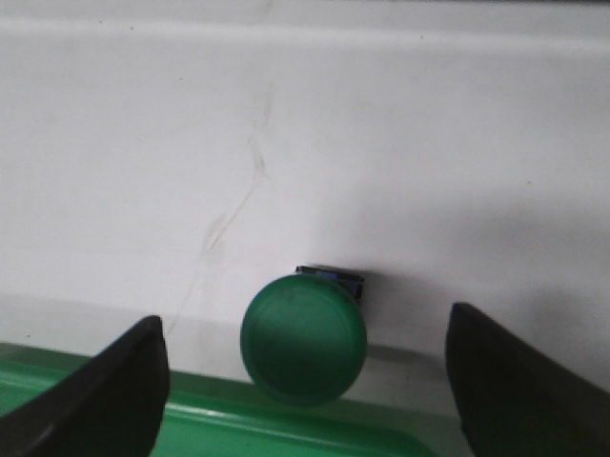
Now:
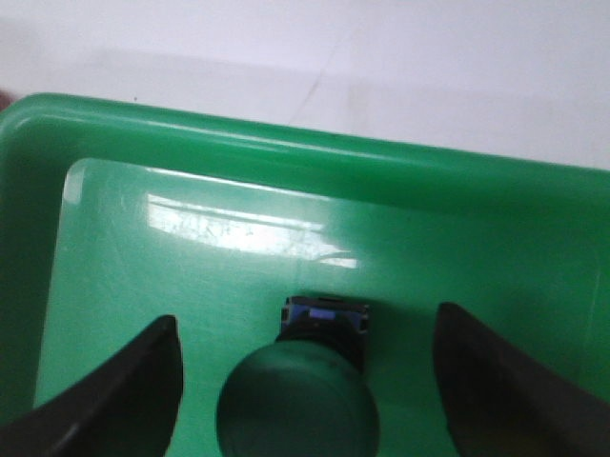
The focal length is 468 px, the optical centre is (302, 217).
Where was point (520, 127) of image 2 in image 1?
hidden
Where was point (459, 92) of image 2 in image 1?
hidden
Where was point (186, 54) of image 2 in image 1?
[69, 299]
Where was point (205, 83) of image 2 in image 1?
[84, 323]
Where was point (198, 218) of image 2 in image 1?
hidden
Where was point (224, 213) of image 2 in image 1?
hidden
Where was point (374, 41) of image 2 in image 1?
[217, 290]
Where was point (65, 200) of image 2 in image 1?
out of view
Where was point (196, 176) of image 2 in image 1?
hidden
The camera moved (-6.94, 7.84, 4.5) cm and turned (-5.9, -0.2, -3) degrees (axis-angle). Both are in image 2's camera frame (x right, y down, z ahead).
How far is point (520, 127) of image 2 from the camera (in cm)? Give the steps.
Same point in image 1: hidden, so can't triangulate
Depth by eye: about 17.5 cm
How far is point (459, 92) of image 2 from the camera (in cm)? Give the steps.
Same point in image 1: hidden, so can't triangulate
Depth by eye: about 17.9 cm
